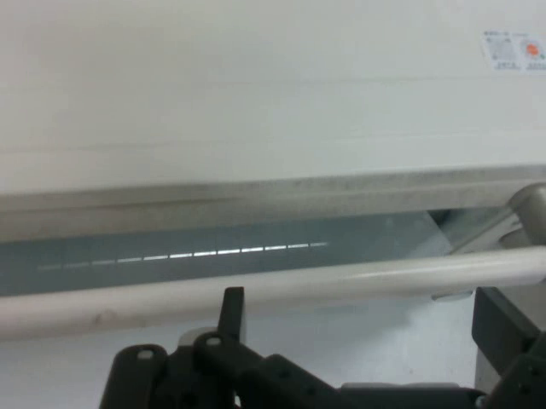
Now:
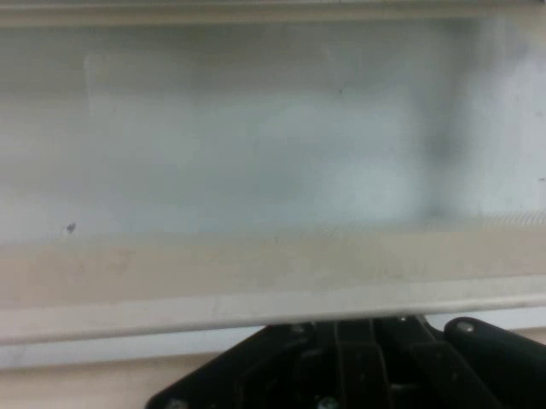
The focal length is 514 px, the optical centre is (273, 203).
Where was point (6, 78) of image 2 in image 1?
[34, 392]
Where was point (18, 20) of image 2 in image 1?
[41, 340]
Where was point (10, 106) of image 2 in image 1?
out of view
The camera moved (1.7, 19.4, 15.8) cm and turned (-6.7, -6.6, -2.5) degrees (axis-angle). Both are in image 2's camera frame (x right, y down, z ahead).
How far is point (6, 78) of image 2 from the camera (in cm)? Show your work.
Same point in image 1: (34, 392)
Lens distortion: small
With the camera's turn undone = (34, 392) rotated by (6.7, 6.6, 2.5) degrees = (103, 311)
Shift in y = 311 - 78 = 233 px
Pixels from centre = 311 - 203 = 108 px
Depth = (focal length * move down - pixels from centre * move ahead) / shift = (514 * 19.4 - 108 * 15.8) / 233 = (9971.6 - 1706.4) / 233 = 8265.2 / 233 = 35.5 cm
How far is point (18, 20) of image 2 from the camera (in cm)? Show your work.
Same point in image 1: (41, 340)
Lens distortion: small
With the camera's turn undone = (41, 340) rotated by (6.7, 6.6, 2.5) degrees = (109, 265)
Shift in y = 265 - 20 = 245 px
Pixels from centre = 265 - 203 = 62 px
Depth = (focal length * move down - pixels from centre * move ahead) / shift = (514 * 19.4 - 62 * 15.8) / 245 = (9971.6 - 979.6) / 245 = 8992 / 245 = 36.7 cm
